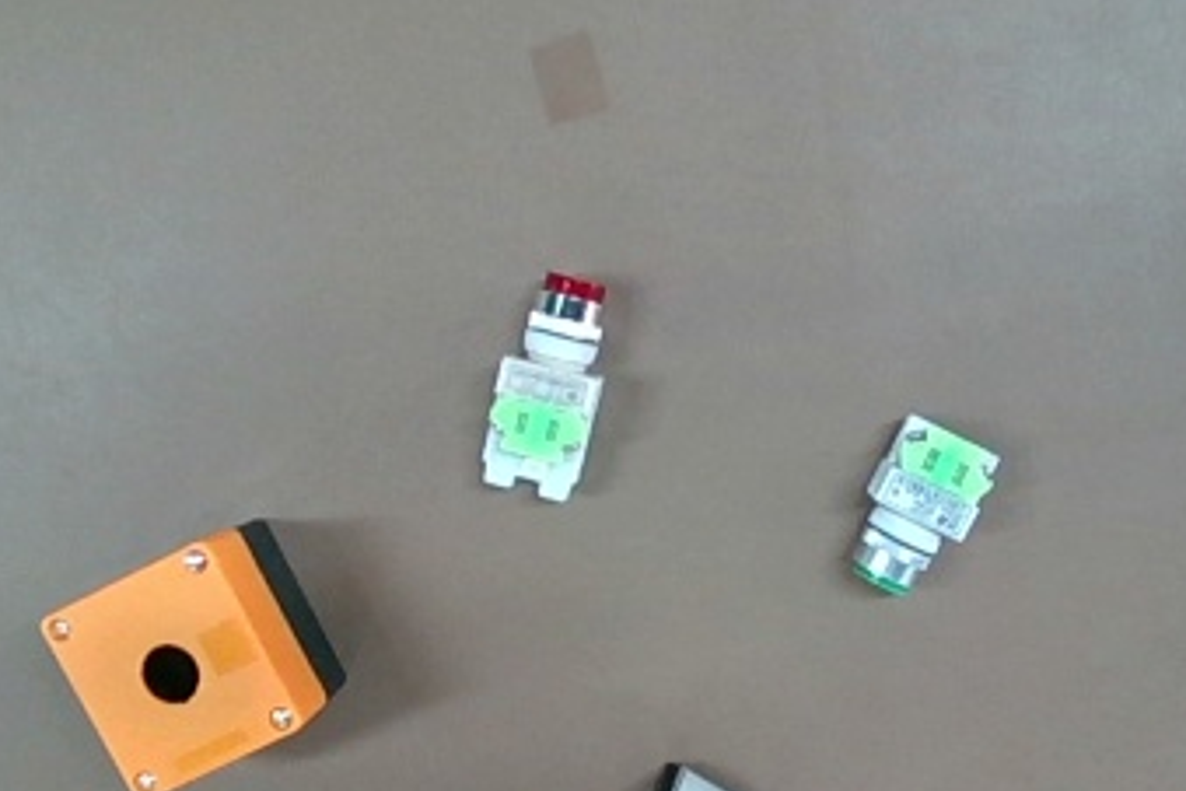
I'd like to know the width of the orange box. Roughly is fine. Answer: Approx. 9 cm
